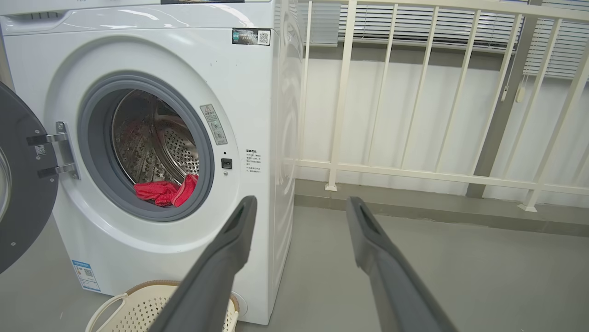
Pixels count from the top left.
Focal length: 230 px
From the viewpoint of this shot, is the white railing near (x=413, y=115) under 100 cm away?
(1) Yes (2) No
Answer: (2) No
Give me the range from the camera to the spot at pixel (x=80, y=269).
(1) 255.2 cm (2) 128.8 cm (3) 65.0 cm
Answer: (3) 65.0 cm
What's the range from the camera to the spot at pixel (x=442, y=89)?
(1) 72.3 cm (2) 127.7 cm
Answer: (2) 127.7 cm
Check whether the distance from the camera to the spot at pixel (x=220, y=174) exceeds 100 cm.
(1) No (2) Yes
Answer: (1) No
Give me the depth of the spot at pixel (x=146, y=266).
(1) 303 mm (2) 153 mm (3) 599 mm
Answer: (3) 599 mm
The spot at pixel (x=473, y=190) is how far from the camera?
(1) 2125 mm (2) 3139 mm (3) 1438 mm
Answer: (3) 1438 mm
